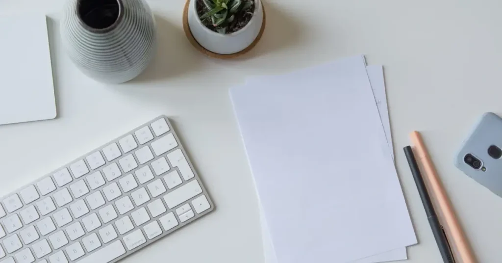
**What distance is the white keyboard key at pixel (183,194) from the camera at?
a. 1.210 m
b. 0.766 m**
b. 0.766 m

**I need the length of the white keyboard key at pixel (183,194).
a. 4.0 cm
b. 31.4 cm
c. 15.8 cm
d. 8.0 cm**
a. 4.0 cm

